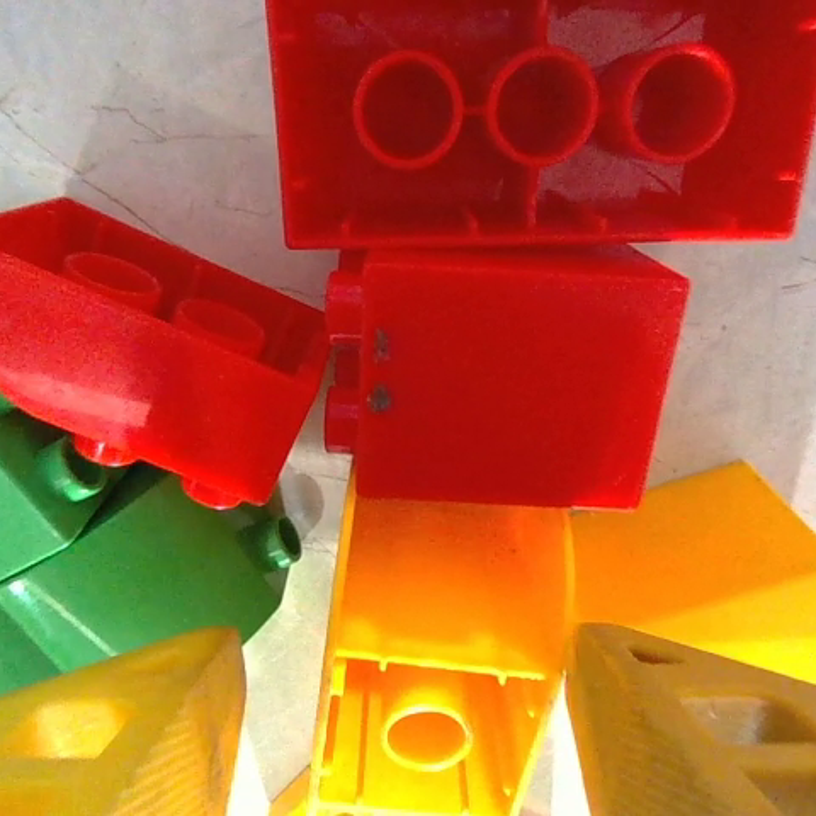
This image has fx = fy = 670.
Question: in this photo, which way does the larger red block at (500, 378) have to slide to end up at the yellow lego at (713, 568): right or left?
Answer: Right.

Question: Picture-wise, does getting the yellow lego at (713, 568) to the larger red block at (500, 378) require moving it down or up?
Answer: Up.

